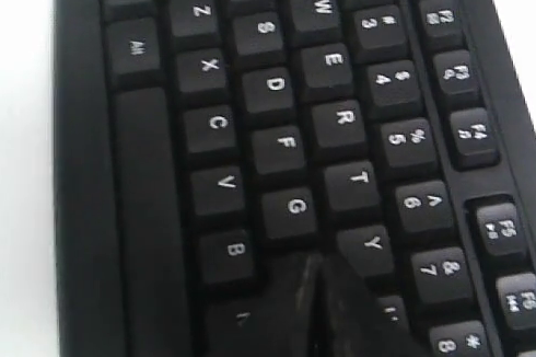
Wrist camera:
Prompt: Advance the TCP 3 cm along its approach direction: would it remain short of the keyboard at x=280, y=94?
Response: Yes.

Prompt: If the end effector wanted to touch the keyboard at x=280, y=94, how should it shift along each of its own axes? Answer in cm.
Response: Left by 1.0 cm; up by 3.9 cm; forward by 5.9 cm.

